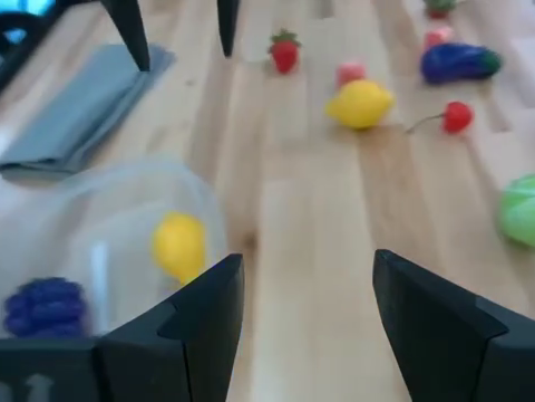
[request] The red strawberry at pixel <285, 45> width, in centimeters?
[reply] About 3.2 centimeters
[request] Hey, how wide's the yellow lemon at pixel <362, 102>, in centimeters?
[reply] About 4.8 centimeters
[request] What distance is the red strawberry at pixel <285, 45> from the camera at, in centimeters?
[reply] About 41.6 centimeters
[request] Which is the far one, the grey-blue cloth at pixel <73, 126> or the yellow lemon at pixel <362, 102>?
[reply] The grey-blue cloth
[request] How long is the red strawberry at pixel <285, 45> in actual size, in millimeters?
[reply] About 48 millimeters
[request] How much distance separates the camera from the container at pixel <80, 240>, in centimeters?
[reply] About 33.0 centimeters
